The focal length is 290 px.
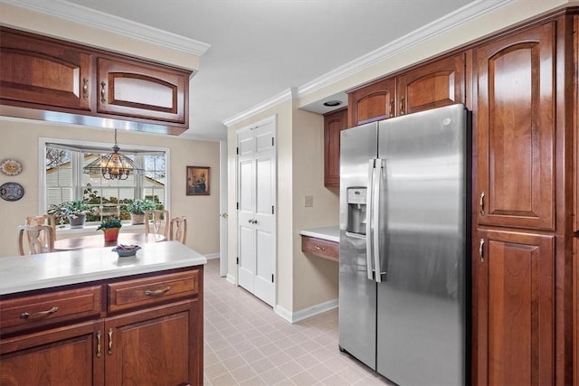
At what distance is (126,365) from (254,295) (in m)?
2.25

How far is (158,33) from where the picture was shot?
191 cm

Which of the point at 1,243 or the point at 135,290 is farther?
the point at 1,243

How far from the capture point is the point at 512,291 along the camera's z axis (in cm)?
150

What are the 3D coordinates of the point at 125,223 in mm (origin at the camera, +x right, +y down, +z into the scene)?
(-2895, 542, 5043)

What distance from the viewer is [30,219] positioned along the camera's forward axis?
3.68m

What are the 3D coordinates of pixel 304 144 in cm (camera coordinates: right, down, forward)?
(16, -54, 315)

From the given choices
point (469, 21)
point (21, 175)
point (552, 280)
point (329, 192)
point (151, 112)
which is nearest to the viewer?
point (552, 280)

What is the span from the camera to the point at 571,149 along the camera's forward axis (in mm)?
1336

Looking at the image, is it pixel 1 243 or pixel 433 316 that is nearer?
pixel 433 316

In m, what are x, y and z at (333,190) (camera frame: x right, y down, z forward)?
(0.53, -0.03, 3.43)

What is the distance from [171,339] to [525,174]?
2.13 m

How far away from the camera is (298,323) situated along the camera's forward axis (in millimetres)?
2990

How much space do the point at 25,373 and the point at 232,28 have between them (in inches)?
83.9

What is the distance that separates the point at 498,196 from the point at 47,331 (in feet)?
7.78

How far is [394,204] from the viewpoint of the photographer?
1.91 m

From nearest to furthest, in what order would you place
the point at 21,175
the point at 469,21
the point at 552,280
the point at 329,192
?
the point at 552,280, the point at 469,21, the point at 329,192, the point at 21,175

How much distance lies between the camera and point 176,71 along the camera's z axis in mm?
2078

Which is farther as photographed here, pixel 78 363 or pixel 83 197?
pixel 83 197

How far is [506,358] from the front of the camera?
59.7 inches

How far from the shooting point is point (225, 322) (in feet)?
9.84

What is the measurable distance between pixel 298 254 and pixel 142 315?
1.76 m

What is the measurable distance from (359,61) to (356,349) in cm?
227
